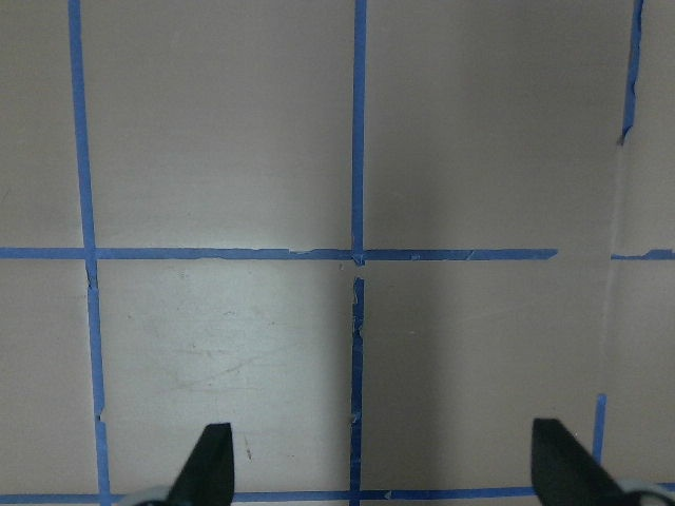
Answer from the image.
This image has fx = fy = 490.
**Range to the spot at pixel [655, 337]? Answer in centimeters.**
Approx. 47.6 centimeters.

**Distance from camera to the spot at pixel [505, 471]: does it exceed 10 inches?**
Yep.

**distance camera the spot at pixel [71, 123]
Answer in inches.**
Approx. 16.6 inches.

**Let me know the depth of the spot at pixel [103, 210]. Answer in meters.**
Approx. 0.434 meters.

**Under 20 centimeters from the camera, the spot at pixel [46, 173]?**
Nope.

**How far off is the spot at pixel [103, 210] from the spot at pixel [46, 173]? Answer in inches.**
Approx. 2.2 inches.

